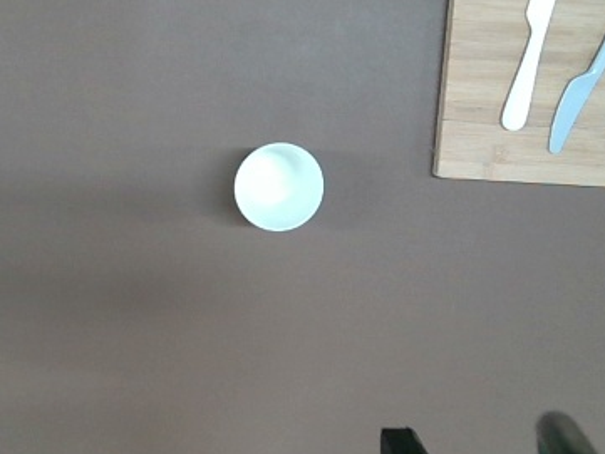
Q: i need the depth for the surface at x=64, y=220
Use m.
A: 0.623
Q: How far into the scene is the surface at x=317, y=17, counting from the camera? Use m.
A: 0.613
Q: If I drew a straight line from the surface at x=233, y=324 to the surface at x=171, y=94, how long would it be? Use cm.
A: 23.9
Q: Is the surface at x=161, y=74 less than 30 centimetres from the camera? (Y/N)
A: N
